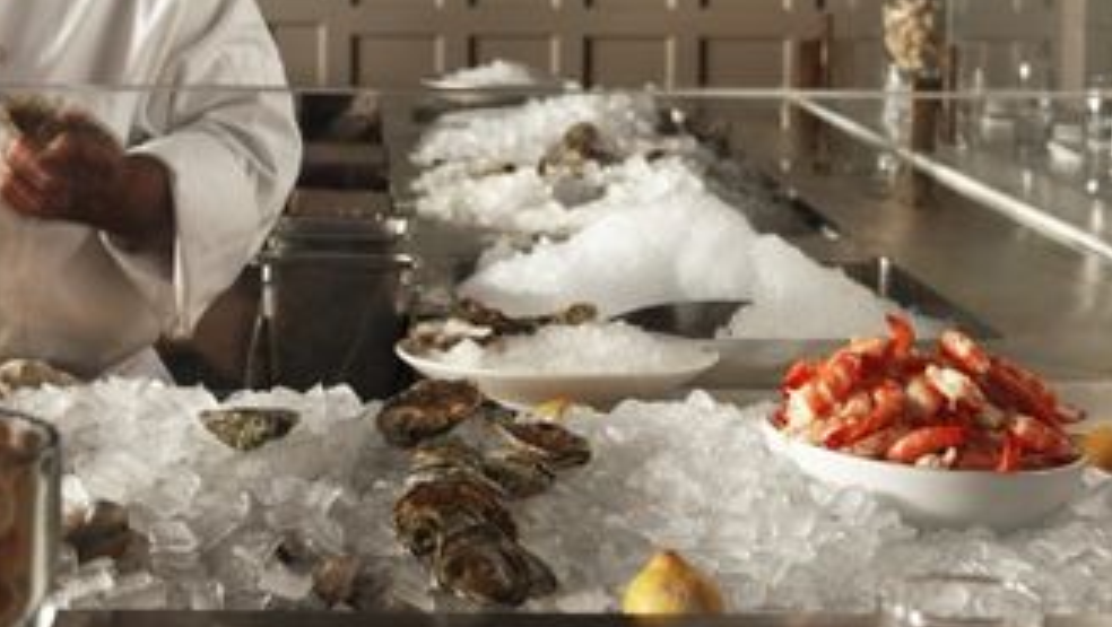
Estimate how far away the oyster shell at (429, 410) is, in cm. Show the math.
Opposite edges: (384, 439), (475, 386)
Actual size ≈ 6.5 cm
Apparent size = √((475 − 384)² + (439 − 386)²) = 105 px
Focal length ≈ 2390 px
Distance from the camera = focal length × actual size ÷ apparent size = 2390 × 6.5 ÷ 105 = 148.0 cm
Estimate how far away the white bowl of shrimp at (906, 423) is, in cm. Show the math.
Opposite edges: (788, 370), (1080, 483)
Actual size ≈ 19.0 cm
Apparent size = √((1080 − 788)² + (483 − 370)²) = 313 px
Distance from the camera = focal length × actual size ÷ apparent size = 2390 × 19.0 ÷ 313 = 145.1 cm
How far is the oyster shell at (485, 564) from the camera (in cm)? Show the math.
Opposite edges: (430, 562), (556, 582)
Actual size ≈ 7.2 cm
Apparent size = √((556 − 430)² + (582 − 562)²) = 128 px
Distance from the camera = focal length × actual size ÷ apparent size = 2390 × 7.2 ÷ 128 = 134.4 cm
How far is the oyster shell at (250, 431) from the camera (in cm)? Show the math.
Opposite edges: (201, 422), (298, 422)
Actual size ≈ 5.5 cm
Apparent size = 298 − 201 = 97 px
Distance from the camera = focal length × actual size ÷ apparent size = 2390 × 5.5 ÷ 97 = 135.5 cm
